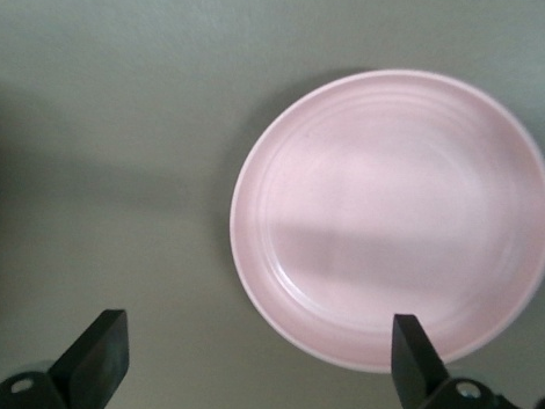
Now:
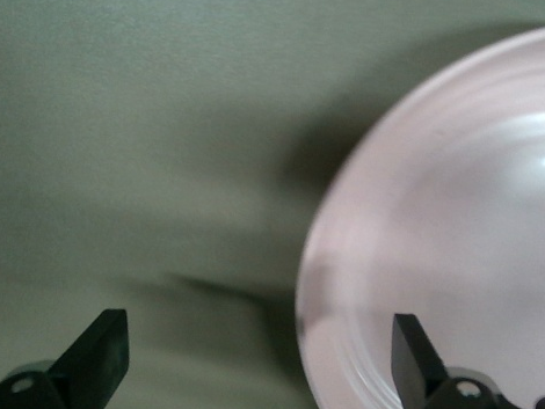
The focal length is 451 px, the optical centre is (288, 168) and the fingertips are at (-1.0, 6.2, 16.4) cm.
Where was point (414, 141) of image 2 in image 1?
[290, 143]
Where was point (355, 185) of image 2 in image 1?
[255, 175]
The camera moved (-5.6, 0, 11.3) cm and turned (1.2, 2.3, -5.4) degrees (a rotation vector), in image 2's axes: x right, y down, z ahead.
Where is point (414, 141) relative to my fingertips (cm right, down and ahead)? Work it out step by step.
Match in image 1: (290, 143)
Lens distortion: small
Corrected for the turn = (290, 143) rotated by (-1.2, -2.3, 5.4) degrees = (274, 152)
Parallax in x = 274 - 414 = -140 px
Pixels from centre = 274 - 288 = -14 px
Depth = (focal length × move right - pixels from centre × move ahead) / parallax = (451 × (-5.6) - (-14) × 11.3) / (-140) = (-2525.6 - (-158.2)) / (-140) = -2367.4 / (-140) = 16.9 cm
Right of the camera = (x - centre x) × depth / focal length = (414 - 288) × 16.9 / 451 = 4.7 cm
Down from the camera = (y - centre y) × depth / focal length = (141 - 168) × 16.9 / 451 = -1.0 cm
From the fingertips = (right, down, depth) - fingertips = (4.7, -1.0, 16.9) - (-1.0, 6.2, 16.4) = (5.7, -7.2, 0.5) cm
If I closed now, would that point be between the fingertips? no
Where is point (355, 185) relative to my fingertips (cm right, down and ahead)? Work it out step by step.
Match in image 1: (255, 175)
Lens distortion: small
Corrected for the turn = (255, 175) rotated by (-1.2, -2.3, 5.4) degrees = (236, 180)
Parallax in x = 236 - 355 = -119 px
Pixels from centre = 236 - 288 = -52 px
Depth = (focal length × move right - pixels from centre × move ahead) / parallax = (451 × (-5.6) - (-52) × 11.3) / (-119) = (-2525.6 - (-587.6)) / (-119) = -1938 / (-119) = 16.3 cm
Right of the camera = (x - centre x) × depth / focal length = (355 - 288) × 16.3 / 451 = 2.4 cm
Down from the camera = (y - centre y) × depth / focal length = (185 - 168) × 16.3 / 451 = 0.6 cm
From the fingertips = (right, down, depth) - fingertips = (2.4, 0.6, 16.3) - (-1.0, 6.2, 16.4) = (3.4, -5.6, -0.1) cm
If I closed now, would that point be between the fingertips? no
